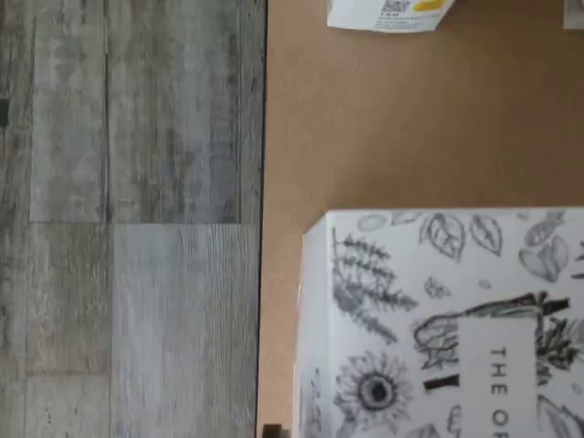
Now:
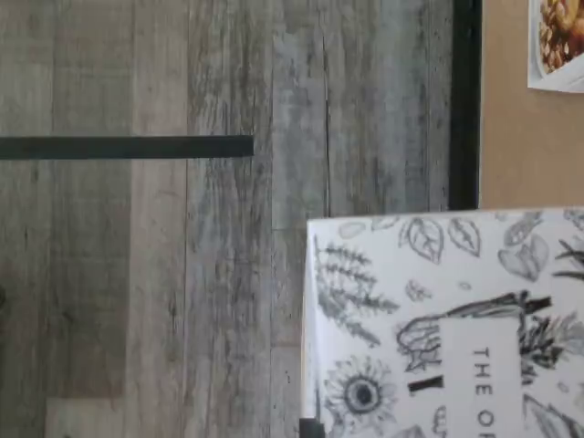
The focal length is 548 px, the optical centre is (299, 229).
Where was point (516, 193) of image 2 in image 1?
[312, 169]
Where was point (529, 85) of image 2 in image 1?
[327, 22]
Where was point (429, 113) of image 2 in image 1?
[241, 72]
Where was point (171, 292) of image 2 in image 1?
out of view
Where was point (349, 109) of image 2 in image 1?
[135, 66]
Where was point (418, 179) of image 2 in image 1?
[226, 156]
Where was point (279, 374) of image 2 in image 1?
[37, 412]
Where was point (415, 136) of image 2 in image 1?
[223, 101]
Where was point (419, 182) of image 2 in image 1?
[228, 161]
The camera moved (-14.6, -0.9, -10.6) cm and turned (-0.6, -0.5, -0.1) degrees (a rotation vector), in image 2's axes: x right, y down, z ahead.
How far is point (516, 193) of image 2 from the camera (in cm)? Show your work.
In image 1: (312, 169)
Lens distortion: small
Without the rotation = (312, 169) rotated by (0.6, 0.5, 0.1) degrees = (317, 163)
Shift in x = 317 - 516 = -199 px
Pixels from centre = 317 - 299 = 18 px
Depth = (focal length · move right - pixels from centre · move ahead) / shift = (548 · (-14.6) - 18 · (-10.6)) / (-199) = (-8000.8 - (-190.8)) / (-199) = -7810 / (-199) = 39.2 cm
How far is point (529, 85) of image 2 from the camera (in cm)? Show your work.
In image 1: (327, 22)
Lens distortion: small
Without the rotation = (327, 22) rotated by (0.6, 0.5, 0.1) degrees = (332, 15)
Shift in x = 332 - 529 = -197 px
Pixels from centre = 332 - 299 = 33 px
Depth = (focal length · move right - pixels from centre · move ahead) / shift = (548 · (-14.6) - 33 · (-10.6)) / (-197) = (-8000.8 - (-349.8)) / (-197) = -7651 / (-197) = 38.8 cm
